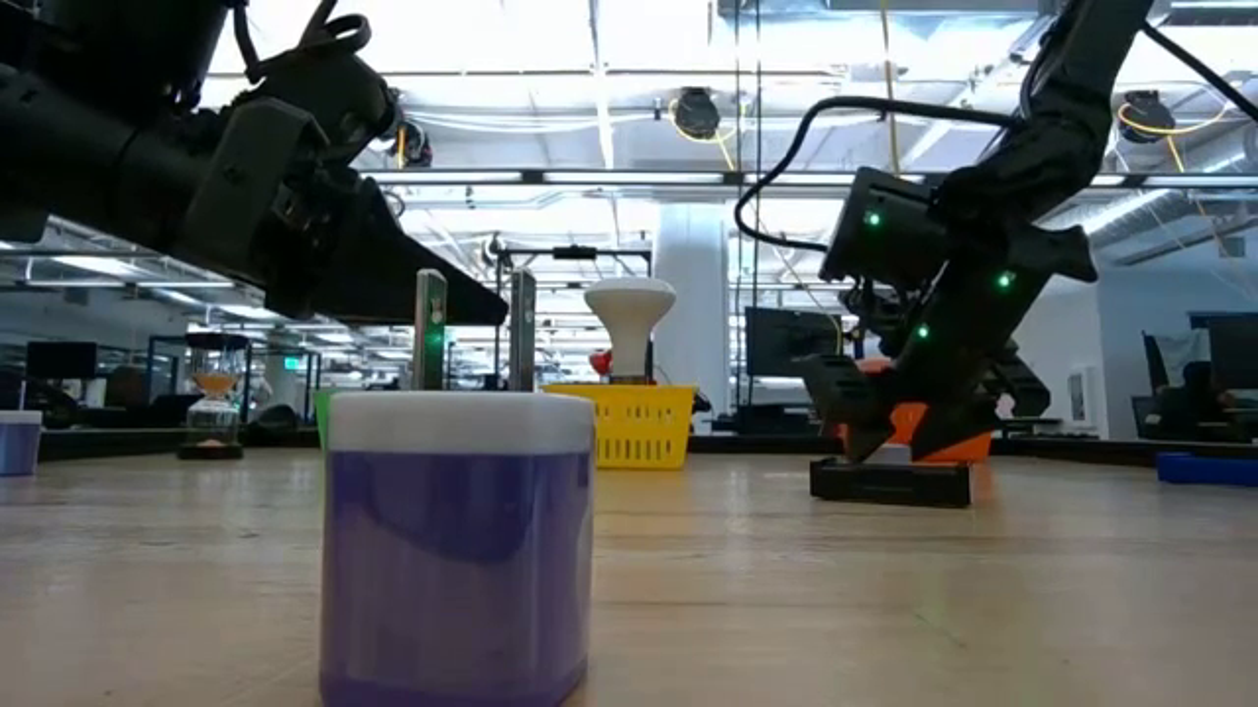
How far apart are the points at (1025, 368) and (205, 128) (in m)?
0.517
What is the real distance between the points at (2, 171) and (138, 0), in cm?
8.4
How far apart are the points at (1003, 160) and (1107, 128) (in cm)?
6.7
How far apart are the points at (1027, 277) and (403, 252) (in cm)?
34.5
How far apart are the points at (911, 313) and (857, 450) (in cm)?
11.4
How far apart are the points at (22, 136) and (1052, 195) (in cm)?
50.2
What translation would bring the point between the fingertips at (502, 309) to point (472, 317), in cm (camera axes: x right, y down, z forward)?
-1.1, 0.4, -1.2
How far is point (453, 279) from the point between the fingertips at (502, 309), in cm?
2.7
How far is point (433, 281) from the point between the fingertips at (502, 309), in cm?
3.4
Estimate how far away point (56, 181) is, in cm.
24.7
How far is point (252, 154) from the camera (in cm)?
19.3
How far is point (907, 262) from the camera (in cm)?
39.5
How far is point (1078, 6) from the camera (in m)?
0.423
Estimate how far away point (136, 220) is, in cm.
25.0
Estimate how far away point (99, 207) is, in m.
0.251
